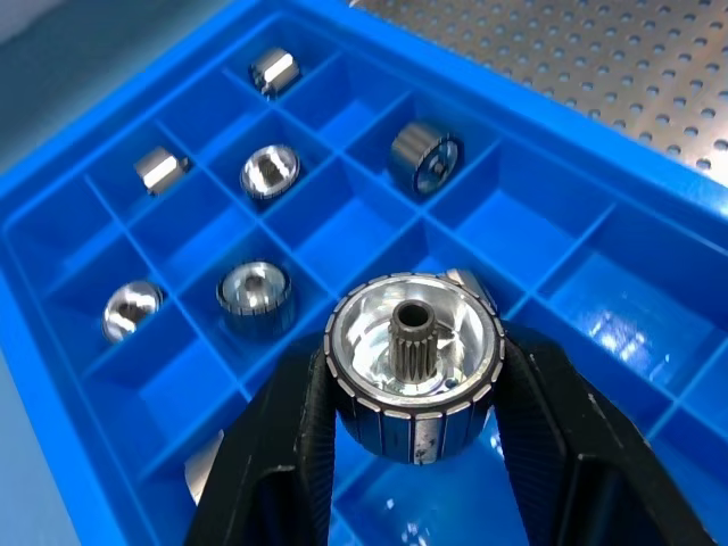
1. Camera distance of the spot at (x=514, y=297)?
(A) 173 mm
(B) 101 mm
(A)
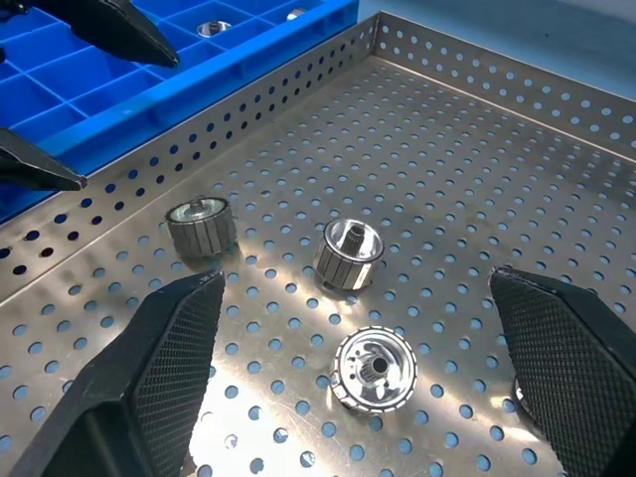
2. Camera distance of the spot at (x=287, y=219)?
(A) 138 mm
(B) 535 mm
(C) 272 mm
(C)
